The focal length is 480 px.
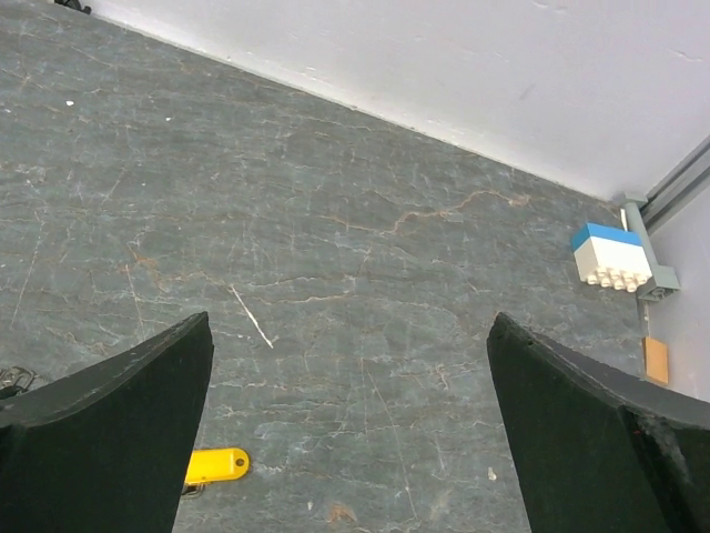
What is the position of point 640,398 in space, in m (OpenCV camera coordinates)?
(0.049, 0.023, 0.082)

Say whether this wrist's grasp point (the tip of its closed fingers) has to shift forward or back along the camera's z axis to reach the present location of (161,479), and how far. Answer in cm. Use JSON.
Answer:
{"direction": "back", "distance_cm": 4.1}

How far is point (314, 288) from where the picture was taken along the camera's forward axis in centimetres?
43.2

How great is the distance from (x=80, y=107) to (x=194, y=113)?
0.113 m

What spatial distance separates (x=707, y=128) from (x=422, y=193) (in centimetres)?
31.9

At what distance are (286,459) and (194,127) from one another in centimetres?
35.5

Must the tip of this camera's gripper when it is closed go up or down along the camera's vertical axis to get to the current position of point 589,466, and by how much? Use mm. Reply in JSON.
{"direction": "down", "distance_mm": 19}

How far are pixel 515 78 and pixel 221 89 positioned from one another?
1.101 feet

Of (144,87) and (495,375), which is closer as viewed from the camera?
(495,375)

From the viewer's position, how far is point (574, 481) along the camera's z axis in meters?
0.091

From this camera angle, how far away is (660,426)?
66 mm

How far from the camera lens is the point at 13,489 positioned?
0.062 metres

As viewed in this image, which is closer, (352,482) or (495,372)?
(495,372)

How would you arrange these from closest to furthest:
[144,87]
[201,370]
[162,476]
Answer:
[162,476] → [201,370] → [144,87]

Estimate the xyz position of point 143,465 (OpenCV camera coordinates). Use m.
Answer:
(-0.044, 0.042, 0.100)

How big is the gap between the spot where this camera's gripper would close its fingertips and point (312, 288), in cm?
28.4

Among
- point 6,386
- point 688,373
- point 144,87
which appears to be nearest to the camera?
point 6,386

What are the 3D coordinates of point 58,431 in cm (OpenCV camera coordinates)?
(-4.4, 2.5, 7.1)

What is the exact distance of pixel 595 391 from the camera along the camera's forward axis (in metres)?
0.086

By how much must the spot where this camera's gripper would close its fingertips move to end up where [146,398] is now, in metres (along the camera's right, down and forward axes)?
(-0.043, 0.011, -0.048)

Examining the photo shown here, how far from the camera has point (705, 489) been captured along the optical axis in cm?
5.8

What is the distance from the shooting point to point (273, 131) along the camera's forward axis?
0.535 meters

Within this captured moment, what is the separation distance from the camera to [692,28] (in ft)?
1.486

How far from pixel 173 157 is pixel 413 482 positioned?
37.5 centimetres

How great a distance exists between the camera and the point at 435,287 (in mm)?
462

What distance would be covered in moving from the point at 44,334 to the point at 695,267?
24.68 inches

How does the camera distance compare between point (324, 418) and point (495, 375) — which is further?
point (324, 418)
